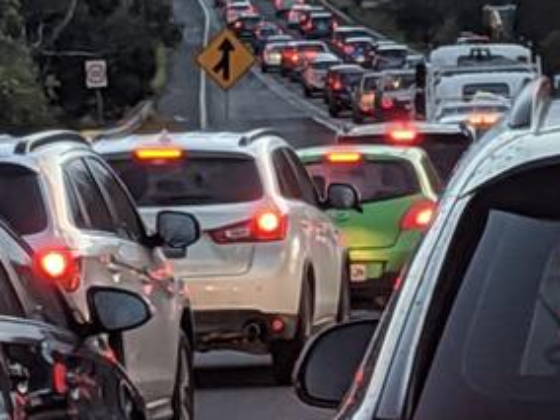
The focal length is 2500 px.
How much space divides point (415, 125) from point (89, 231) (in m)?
14.4

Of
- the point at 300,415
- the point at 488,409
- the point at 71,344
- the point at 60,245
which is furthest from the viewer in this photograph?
the point at 300,415

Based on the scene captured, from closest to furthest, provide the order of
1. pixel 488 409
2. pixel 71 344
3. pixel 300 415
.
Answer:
1. pixel 488 409
2. pixel 71 344
3. pixel 300 415

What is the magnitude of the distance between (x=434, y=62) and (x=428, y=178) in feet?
59.0

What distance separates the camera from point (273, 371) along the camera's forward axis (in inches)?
726

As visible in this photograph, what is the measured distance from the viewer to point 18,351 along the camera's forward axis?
7806 millimetres

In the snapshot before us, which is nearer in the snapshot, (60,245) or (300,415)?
(60,245)

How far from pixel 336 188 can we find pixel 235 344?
2001mm

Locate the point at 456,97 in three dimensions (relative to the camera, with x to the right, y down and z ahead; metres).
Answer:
(2.69, -1.71, 37.94)

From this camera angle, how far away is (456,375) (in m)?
4.02

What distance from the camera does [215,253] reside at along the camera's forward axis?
56.8 ft

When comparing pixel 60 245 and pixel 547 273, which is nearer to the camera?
pixel 547 273

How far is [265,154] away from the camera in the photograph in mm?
17843

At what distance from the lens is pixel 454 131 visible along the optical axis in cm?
2659

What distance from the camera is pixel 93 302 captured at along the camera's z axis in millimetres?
9197

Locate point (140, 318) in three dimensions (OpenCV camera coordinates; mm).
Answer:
(-513, 400, 9244)

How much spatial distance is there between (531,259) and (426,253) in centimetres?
22

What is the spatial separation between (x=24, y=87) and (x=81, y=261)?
48379mm

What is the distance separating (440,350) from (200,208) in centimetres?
1341

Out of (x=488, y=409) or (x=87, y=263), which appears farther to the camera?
(x=87, y=263)

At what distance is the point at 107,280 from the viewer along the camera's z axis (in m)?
12.5

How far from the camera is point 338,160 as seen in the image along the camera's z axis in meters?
23.3

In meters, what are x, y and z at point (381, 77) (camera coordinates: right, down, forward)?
(2.69, -3.50, 66.02)
